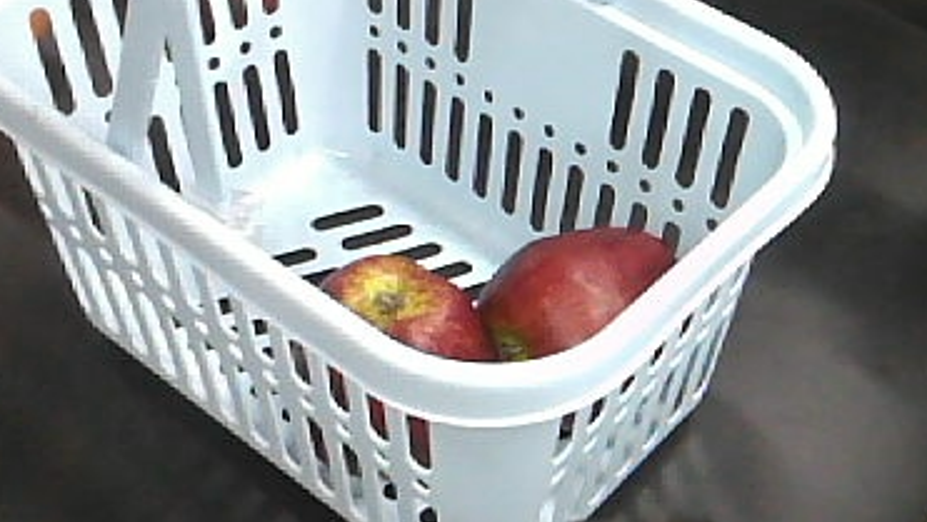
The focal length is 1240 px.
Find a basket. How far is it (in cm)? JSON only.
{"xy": [293, 56], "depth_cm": 54.2}
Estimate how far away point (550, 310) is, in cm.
45.0
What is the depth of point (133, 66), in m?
0.33
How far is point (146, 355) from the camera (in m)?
0.47
